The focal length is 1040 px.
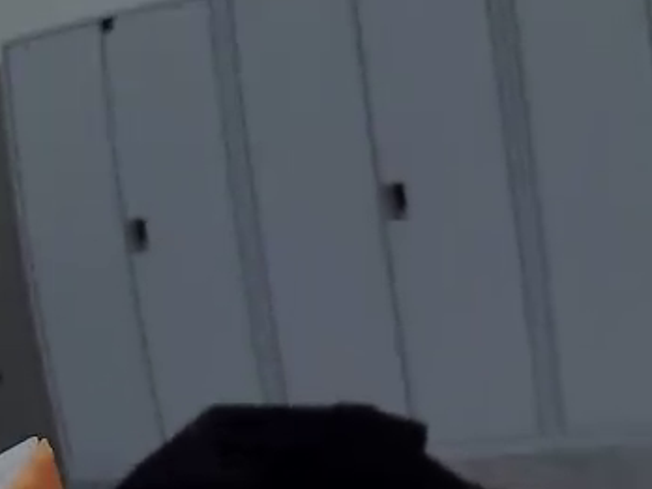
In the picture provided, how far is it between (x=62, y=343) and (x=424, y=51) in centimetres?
181.5

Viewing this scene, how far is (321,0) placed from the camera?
3521 millimetres

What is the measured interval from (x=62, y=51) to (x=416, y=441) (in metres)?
3.124

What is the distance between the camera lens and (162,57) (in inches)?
145.75

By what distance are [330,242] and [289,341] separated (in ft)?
1.301

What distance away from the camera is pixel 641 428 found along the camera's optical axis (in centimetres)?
343.4

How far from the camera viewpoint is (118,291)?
3872mm

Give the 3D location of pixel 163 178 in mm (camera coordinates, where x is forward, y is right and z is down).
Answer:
(3759, -605, -245)

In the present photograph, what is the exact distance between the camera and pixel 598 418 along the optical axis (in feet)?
11.410

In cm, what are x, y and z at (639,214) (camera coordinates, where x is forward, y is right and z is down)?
(333.5, 104.2, -10.6)

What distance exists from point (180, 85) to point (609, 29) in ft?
5.036

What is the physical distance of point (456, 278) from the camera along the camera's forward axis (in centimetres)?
352.9

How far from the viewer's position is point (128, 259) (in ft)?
12.608

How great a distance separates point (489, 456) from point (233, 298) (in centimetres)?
108.5

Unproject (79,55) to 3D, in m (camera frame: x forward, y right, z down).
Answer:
(3.789, -0.969, -0.732)

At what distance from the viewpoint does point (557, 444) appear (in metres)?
3.524

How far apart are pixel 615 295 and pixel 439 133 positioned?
0.810 meters

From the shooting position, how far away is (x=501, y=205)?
11.327 ft
